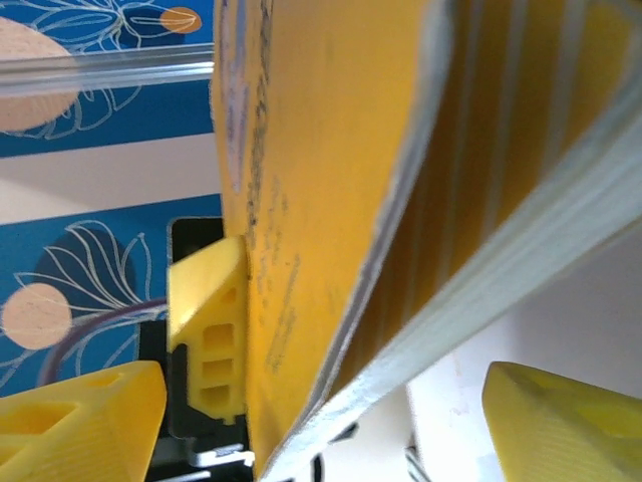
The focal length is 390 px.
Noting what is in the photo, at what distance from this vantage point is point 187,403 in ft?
0.426

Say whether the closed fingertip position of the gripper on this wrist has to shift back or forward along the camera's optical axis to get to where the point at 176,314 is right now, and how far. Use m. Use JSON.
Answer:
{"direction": "forward", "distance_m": 0.032}

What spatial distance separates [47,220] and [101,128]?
176mm

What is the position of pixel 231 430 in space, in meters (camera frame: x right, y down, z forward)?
(-0.031, 0.068, 0.140)

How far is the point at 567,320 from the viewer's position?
0.882 ft

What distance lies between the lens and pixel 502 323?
348 mm

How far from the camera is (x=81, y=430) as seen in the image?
2.51 inches

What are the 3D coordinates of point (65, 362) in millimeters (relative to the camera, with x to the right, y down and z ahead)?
(-397, 193, 613)

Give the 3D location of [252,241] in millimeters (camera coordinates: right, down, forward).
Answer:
(-20, 1, 118)

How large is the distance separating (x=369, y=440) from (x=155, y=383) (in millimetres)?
677

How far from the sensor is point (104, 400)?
71 millimetres

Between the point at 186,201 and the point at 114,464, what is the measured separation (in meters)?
0.632

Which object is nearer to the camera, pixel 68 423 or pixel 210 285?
pixel 68 423

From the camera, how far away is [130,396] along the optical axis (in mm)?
79

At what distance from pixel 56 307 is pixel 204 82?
447 millimetres

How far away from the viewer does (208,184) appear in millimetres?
677

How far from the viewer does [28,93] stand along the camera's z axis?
639 millimetres

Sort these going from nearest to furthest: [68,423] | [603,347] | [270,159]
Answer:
[68,423], [270,159], [603,347]

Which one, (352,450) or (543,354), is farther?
(352,450)

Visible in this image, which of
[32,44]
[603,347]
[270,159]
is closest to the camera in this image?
[270,159]

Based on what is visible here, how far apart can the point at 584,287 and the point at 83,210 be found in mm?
684

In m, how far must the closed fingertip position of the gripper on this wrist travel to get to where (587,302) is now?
0.231

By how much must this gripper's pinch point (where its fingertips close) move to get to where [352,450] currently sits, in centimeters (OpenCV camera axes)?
(5.8, 32.8, 57.7)

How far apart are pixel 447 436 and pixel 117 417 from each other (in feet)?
1.702

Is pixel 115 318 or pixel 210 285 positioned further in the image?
pixel 115 318

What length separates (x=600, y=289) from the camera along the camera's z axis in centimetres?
23.8

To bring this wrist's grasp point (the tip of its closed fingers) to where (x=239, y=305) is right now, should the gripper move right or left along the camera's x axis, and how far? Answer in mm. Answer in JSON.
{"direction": "left", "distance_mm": 27}
